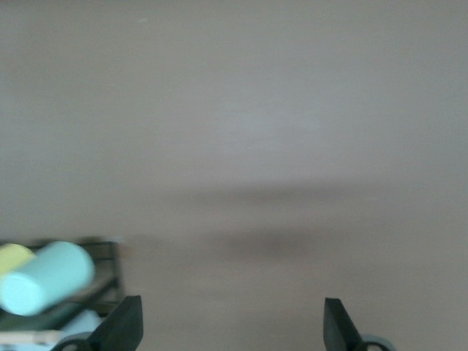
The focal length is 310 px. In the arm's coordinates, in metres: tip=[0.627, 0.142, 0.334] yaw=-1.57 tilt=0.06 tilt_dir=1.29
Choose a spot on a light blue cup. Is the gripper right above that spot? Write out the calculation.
Light blue cup: at (60, 270)
Spot straight below the gripper: (260, 209)
Gap right in the image ≈ -0.257 m
Gap up in the image ≈ -0.062 m
Image right, in the arm's axes = (cos(yaw), sin(yaw)) = (cos(-1.57), sin(-1.57)) = (0.001, -1.000)
Image up, in the arm's axes = (-sin(yaw), cos(yaw)) = (1.000, 0.001)
Move = gap right · image right + gap up · image up = -0.257 · (0.001, -1.000) + (-0.062) · (1.000, 0.001) = (-0.062, 0.257) m
Goal = tip + move = (0.627, 0.142) + (-0.062, 0.257) = (0.565, 0.399) m
Distance to move = √((-0.062)² + 0.257²) = 0.264 m
Lined up (within 0.02 m)? 0.264 ≥ 0.02, so no
